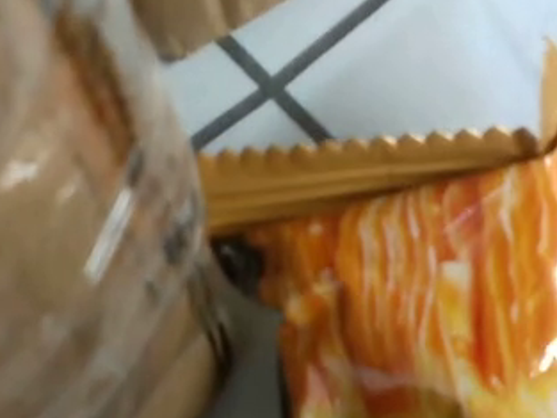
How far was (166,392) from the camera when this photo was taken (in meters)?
0.116

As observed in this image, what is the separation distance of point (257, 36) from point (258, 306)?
0.142ft

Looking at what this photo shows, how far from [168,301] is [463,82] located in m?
0.076

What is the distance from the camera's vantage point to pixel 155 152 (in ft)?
0.258

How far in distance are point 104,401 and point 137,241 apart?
0.068ft

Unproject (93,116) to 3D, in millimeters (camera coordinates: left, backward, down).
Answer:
(11, -66, -6)

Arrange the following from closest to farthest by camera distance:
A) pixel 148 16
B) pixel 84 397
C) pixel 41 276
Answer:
pixel 41 276 < pixel 84 397 < pixel 148 16

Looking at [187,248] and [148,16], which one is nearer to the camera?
[187,248]

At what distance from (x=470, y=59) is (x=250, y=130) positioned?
0.034 meters

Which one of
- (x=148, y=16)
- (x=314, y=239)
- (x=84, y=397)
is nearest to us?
(x=84, y=397)

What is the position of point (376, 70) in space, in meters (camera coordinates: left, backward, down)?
(-0.014, -0.161, -0.021)

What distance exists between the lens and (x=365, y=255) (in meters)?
0.112

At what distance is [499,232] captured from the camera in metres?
0.108

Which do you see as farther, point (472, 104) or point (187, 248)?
point (472, 104)

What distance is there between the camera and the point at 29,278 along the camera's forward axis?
6.9 cm

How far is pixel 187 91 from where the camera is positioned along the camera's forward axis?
0.535 ft

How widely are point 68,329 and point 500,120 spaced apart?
0.093 metres

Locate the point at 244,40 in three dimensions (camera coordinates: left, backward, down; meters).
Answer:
(0.005, -0.165, -0.026)

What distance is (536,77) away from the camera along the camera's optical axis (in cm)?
15.8

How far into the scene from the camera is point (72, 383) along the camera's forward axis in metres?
0.086

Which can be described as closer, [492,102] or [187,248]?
[187,248]

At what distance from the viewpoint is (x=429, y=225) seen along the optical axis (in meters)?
0.111
